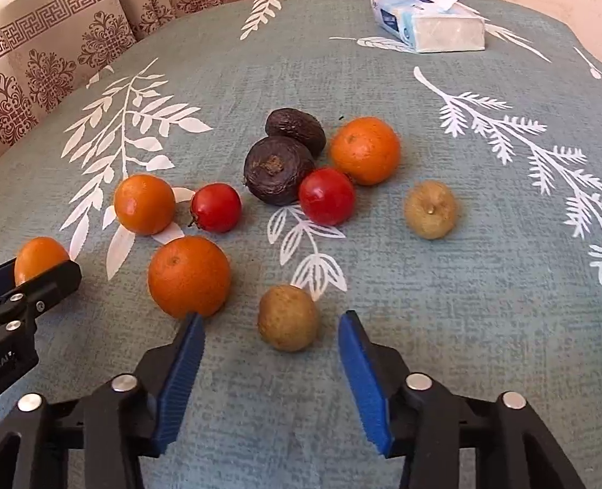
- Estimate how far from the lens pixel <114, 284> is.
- 171 millimeters
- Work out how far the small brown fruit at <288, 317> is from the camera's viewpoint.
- 125 millimeters
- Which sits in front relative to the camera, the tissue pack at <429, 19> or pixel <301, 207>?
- pixel <301, 207>
